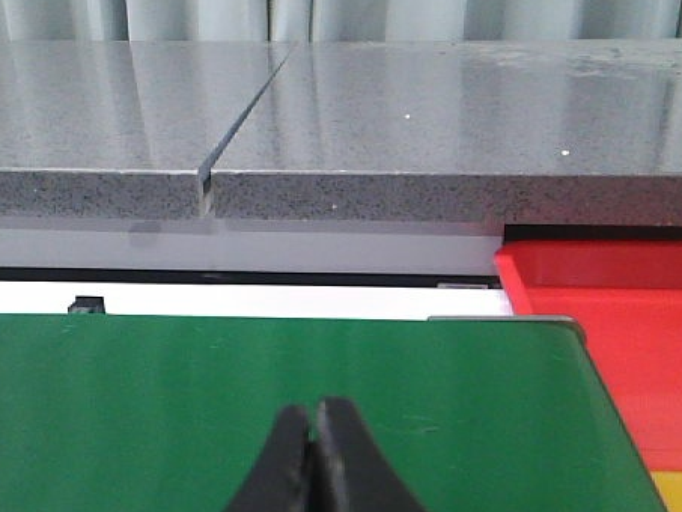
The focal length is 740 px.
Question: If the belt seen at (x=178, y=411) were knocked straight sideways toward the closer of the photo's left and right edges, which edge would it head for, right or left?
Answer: left

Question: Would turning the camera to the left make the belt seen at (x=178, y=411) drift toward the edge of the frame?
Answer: no

